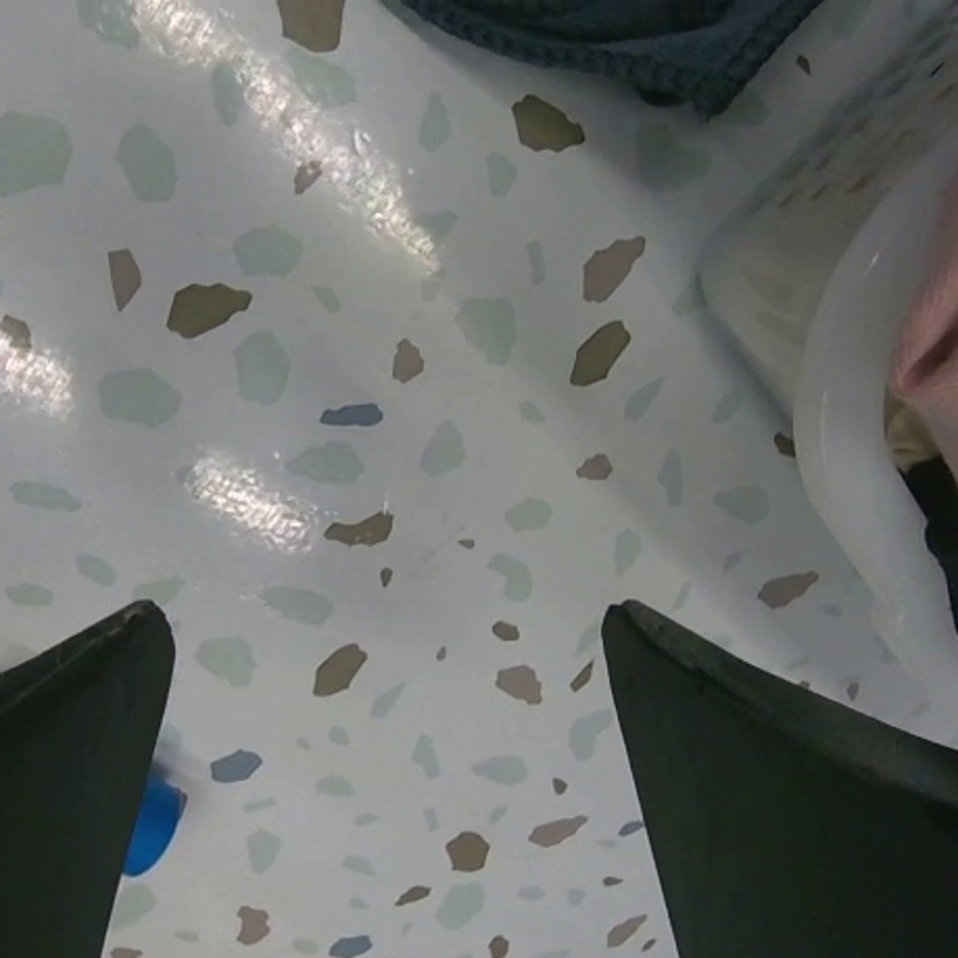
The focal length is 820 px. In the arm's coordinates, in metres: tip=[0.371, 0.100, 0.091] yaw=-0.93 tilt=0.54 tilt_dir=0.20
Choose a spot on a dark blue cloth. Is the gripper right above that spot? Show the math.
Dark blue cloth: pixel (679, 51)
Spot straight below the gripper: (314, 469)
Gap right in the picture ≈ 0.067 m
Gap up in the picture ≈ 0.096 m
Picture right, in the arm's axes = (cos(yaw), sin(yaw)) = (cos(-0.93), sin(-0.93)) = (0.598, -0.802)
Picture up, in the arm's axes = (-sin(yaw), cos(yaw)) = (0.802, 0.598)
Move = gap right × picture right + gap up × picture up = 0.067 × (0.598, -0.802) + 0.096 × (0.802, 0.598) = (0.117, 0.004) m
New position = tip + move = (0.371, 0.100) + (0.117, 0.004) = (0.488, 0.104) m
Distance to move = √(0.117² + 0.004²) = 0.117 m
Lined up (within 0.02 m)? 0.117 ≥ 0.02, so no
